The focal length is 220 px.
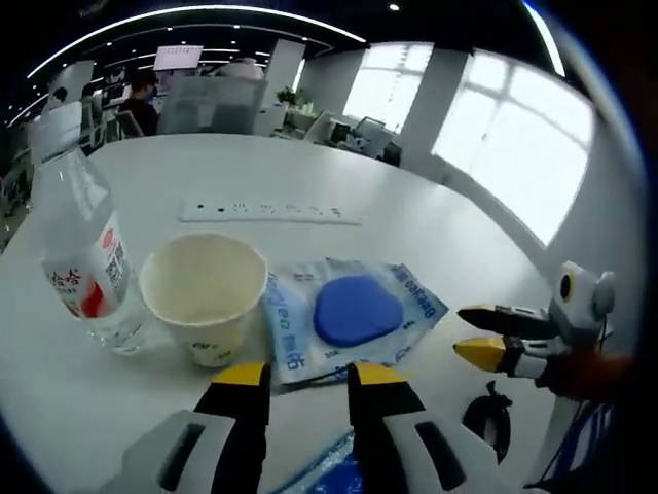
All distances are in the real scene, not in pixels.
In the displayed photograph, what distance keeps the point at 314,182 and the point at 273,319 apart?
0.317 metres

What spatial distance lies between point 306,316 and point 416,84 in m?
3.258

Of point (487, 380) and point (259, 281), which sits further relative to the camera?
point (487, 380)

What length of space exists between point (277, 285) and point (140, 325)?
148 millimetres

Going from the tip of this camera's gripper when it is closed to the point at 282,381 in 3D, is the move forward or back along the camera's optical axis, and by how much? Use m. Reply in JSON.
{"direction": "forward", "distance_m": 0.024}

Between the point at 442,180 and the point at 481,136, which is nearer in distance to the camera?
the point at 481,136

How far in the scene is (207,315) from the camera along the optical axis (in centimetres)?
17.1

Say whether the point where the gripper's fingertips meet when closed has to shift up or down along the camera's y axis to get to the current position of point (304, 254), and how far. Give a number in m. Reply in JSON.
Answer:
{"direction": "up", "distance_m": 0.057}

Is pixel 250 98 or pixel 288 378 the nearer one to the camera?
pixel 288 378

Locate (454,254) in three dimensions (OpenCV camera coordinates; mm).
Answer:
(257, -10, 363)

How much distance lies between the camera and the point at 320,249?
0.915 ft

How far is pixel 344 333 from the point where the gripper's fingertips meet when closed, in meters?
0.067

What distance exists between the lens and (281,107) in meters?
2.322

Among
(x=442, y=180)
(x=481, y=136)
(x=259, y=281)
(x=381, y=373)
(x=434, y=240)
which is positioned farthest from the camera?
(x=442, y=180)

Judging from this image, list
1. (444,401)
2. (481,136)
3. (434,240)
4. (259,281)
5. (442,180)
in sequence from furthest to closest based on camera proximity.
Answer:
(442,180) → (481,136) → (434,240) → (444,401) → (259,281)

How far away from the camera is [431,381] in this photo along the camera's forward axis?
17.6 cm

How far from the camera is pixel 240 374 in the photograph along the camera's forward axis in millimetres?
85

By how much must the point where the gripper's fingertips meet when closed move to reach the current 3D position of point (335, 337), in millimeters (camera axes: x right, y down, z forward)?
(15, 16, 57)

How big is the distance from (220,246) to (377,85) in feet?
12.695

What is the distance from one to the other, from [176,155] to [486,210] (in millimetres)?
2337

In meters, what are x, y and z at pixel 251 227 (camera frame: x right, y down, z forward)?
(-0.092, -0.042, 0.277)

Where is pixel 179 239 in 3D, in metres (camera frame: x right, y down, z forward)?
(-0.098, -0.014, 0.128)

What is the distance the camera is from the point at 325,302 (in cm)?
20.4

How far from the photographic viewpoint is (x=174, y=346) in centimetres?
14.6

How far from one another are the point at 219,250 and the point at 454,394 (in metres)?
0.264

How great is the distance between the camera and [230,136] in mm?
584

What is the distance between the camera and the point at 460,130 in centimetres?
173.4
